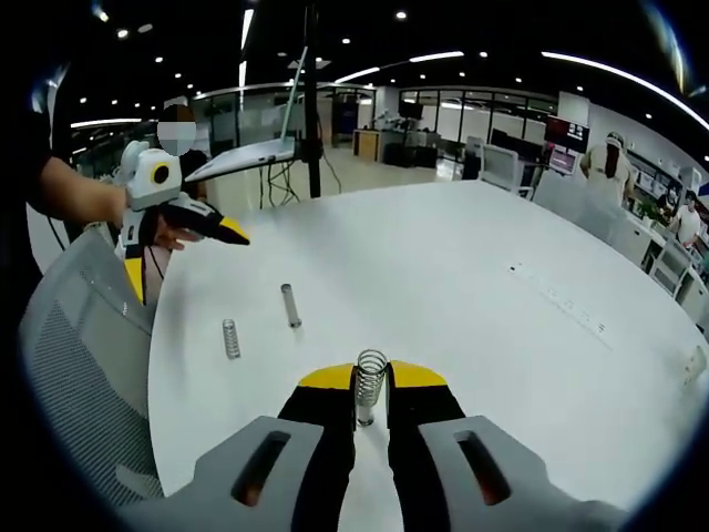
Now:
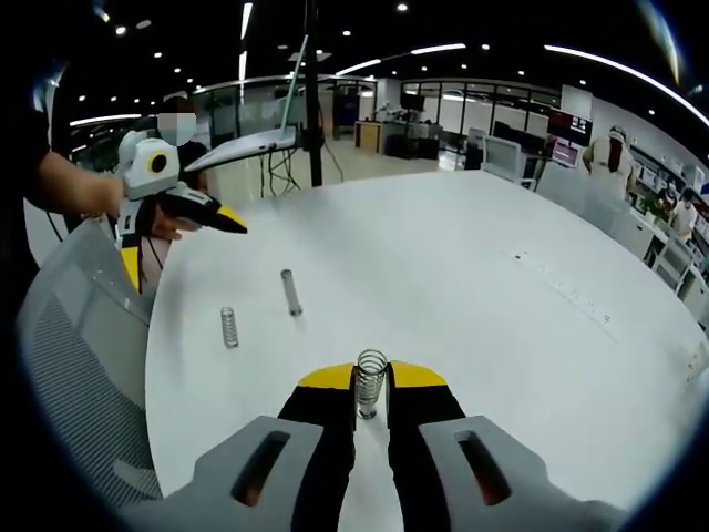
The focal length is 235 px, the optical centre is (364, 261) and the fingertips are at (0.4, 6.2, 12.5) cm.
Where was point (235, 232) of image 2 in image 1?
[237, 243]
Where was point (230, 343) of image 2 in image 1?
[231, 354]
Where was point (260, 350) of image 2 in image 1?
[261, 361]
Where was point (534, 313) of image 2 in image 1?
[528, 323]
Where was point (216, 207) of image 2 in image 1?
[218, 219]
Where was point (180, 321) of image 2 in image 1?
[182, 332]
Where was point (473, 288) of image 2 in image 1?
[468, 300]
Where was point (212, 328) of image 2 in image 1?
[214, 339]
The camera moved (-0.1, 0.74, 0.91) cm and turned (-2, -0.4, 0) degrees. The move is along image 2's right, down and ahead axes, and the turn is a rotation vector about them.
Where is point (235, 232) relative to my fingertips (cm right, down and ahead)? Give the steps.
In image 1: (237, 243)
Lens distortion: too large to triangulate
Estimated depth ≈ 26.1 cm
Right of the camera ≈ -16.1 cm
Down from the camera ≈ -3.7 cm
From the fingertips = (right, down, depth) − fingertips = (-16.1, -3.7, 26.1) − (0.4, 6.2, 12.5) = (-16.5, -9.9, 13.6) cm
Between the fingers? no
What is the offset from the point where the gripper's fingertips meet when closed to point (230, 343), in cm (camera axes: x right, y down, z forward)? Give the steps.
In image 1: (231, 354)
Lens distortion: too large to triangulate
Estimated depth ≈ 20.9 cm
Right of the camera ≈ -14.2 cm
Down from the camera ≈ 8.7 cm
From the fingertips = (right, down, depth) − fingertips = (-14.2, 8.7, 20.9) − (0.4, 6.2, 12.5) = (-14.6, 2.5, 8.4) cm
Between the fingers? no
